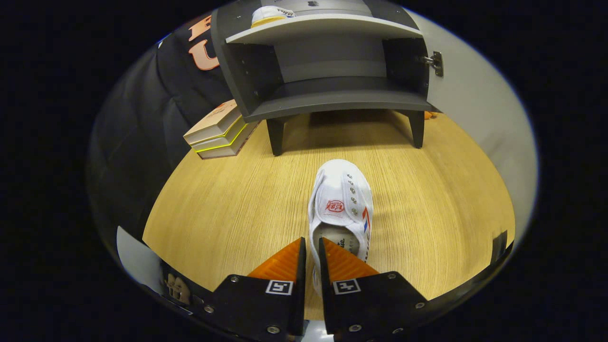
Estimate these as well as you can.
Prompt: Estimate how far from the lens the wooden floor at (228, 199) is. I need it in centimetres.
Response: I'd estimate 26.9 cm.

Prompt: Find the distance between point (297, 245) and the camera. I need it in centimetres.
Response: That's 12.6 cm.

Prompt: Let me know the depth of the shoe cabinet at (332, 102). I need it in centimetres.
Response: Roughly 20.8 cm from the viewpoint.

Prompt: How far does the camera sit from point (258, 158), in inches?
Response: Estimated at 13.5 in.

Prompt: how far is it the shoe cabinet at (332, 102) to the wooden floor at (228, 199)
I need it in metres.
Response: Somewhere around 0.268 m.

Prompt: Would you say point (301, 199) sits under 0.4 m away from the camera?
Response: Yes.

